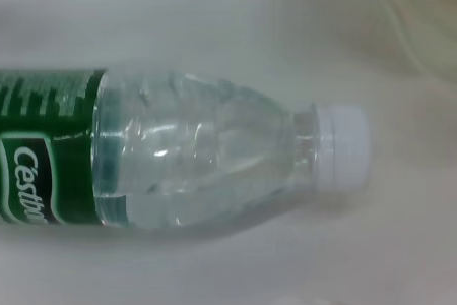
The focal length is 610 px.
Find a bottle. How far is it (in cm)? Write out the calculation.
Location: (117, 147)
Opposite edges: (120, 226), (125, 68)
Size in pixels = √((125 - 120)² + (226 - 68)²) = 158 px
Physical size ≈ 5.9 cm
Depth = focal length · physical size / size in pixels = 610 · 5.9 / 158 = 22.8 cm
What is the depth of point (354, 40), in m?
0.288
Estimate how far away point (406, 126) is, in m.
0.262
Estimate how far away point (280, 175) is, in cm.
22.4
